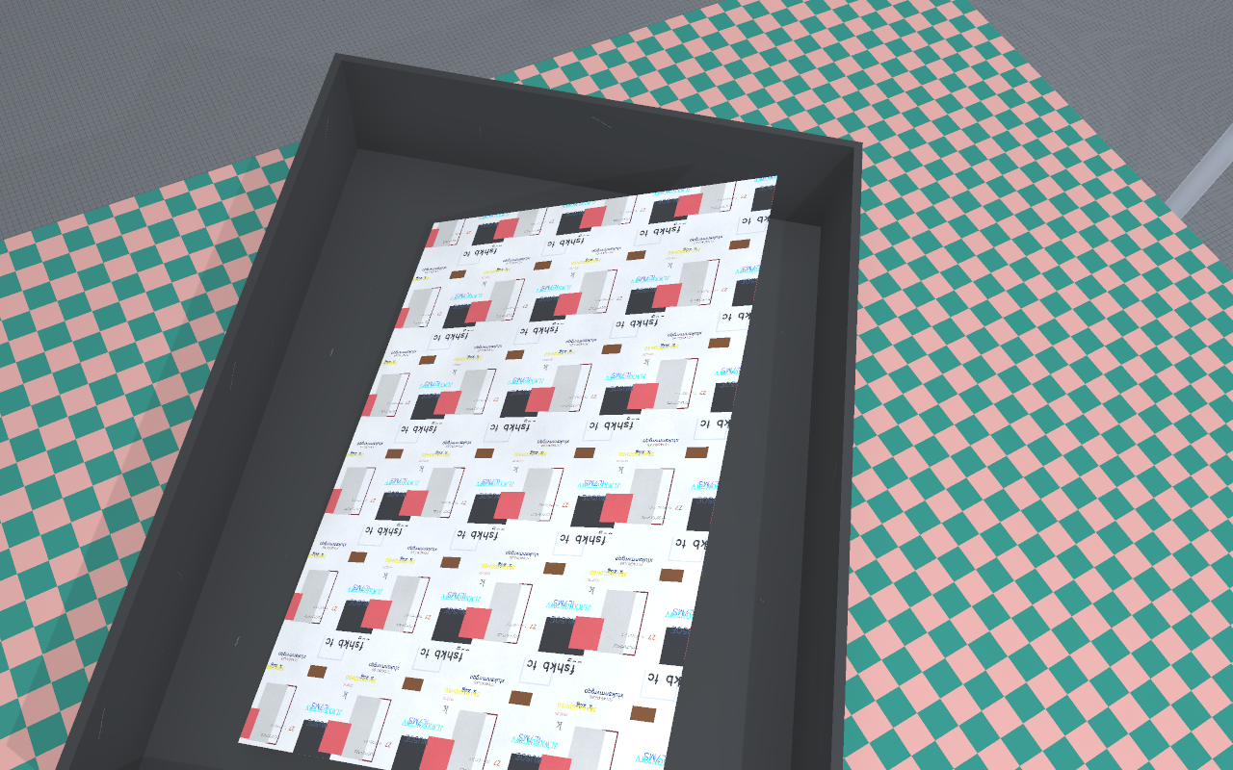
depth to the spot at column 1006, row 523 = 56 cm
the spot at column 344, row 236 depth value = 61 cm
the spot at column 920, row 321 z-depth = 62 cm
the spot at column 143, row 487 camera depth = 53 cm
